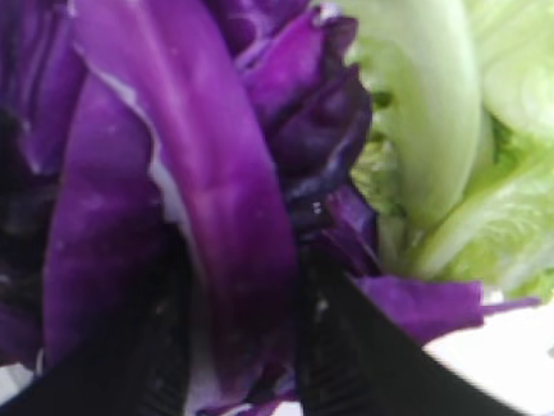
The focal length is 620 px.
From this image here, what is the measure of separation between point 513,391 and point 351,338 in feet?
0.41

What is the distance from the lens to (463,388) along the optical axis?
7.6cm

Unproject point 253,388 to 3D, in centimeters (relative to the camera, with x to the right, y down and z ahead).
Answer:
(-0.4, 3.4, 12.2)

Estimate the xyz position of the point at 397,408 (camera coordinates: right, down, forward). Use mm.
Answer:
(13, 21, 70)

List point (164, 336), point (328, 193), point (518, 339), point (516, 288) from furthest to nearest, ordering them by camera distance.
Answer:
point (518, 339), point (516, 288), point (328, 193), point (164, 336)

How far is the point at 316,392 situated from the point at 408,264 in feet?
0.14

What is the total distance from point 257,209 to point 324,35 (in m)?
0.03

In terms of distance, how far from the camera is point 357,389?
76mm

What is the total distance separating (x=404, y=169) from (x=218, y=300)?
0.04 meters

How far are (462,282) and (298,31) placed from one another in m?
0.06

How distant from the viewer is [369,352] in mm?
84

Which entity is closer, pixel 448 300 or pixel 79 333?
pixel 79 333

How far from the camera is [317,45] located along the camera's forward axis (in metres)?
0.10

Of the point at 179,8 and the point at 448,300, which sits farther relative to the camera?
the point at 448,300

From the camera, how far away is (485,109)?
0.392 ft

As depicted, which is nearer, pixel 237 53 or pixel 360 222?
pixel 237 53

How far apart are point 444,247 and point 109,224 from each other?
6.5 centimetres

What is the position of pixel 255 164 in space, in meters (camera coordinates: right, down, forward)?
(-0.004, -0.007, 0.102)

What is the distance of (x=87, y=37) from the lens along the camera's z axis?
0.09 meters

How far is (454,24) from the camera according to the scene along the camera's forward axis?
100mm

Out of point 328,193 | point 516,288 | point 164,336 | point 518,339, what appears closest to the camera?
point 164,336

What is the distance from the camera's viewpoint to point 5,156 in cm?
10.1

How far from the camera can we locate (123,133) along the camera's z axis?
0.321 ft
